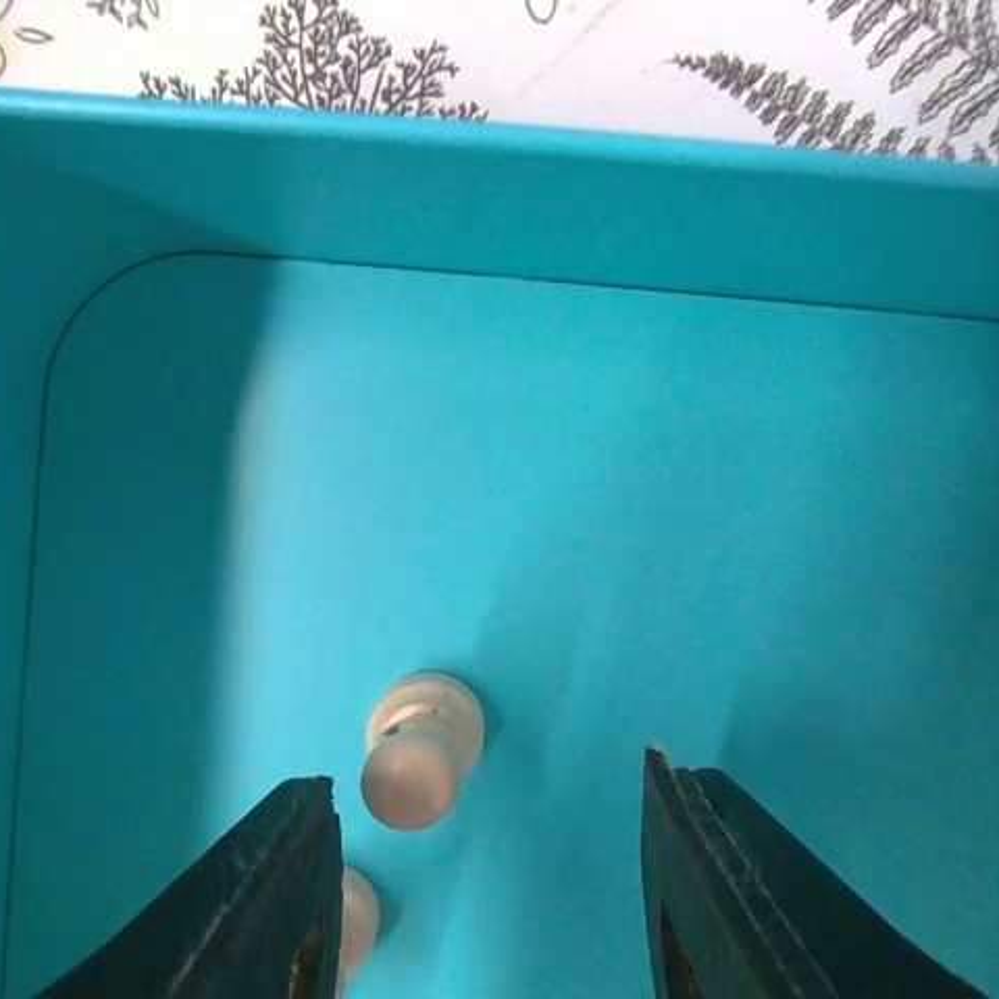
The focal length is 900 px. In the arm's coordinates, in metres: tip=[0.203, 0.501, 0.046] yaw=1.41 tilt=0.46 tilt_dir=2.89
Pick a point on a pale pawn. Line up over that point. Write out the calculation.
Pale pawn: pixel (419, 750)
Going straight down, the gripper lands at: (504, 751)
Offset right in the picture ~ -0.010 m
Offset up in the picture ~ 0.006 m
Picture right, in the arm's axes = (cos(yaw), sin(yaw)) = (cos(1.41), sin(1.41)) = (0.160, 0.987)
Picture up, in the arm's axes = (-sin(yaw), cos(yaw)) = (-0.987, 0.160)
Move = offset right * picture right + offset up * picture up = -0.010 * (0.160, 0.987) + 0.006 * (-0.987, 0.160) = (-0.008, -0.009) m
Target = tip + move = (0.203, 0.501) + (-0.008, -0.009) = (0.195, 0.492) m
Length of the move = sqrt((-0.008)**2 + (-0.009)**2) = 0.012 m
Lined up already (within 0.02 m)? 0.012 < 0.02, so yes
